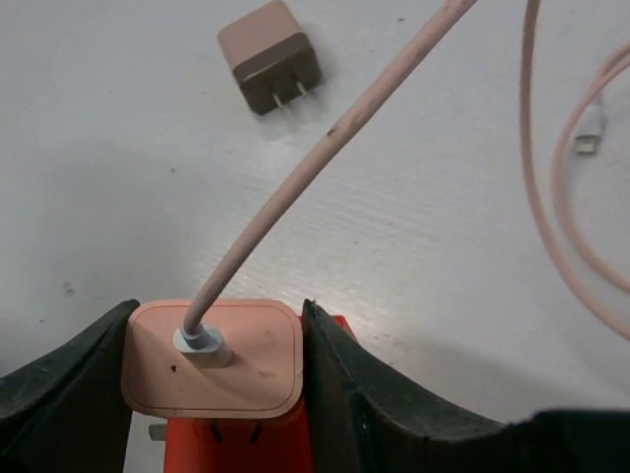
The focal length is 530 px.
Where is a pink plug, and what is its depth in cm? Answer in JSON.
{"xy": [219, 369], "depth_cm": 12.0}
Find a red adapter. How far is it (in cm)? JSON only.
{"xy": [248, 469], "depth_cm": 15.1}
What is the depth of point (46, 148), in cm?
30.4
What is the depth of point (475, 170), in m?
0.220
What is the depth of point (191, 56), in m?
0.293
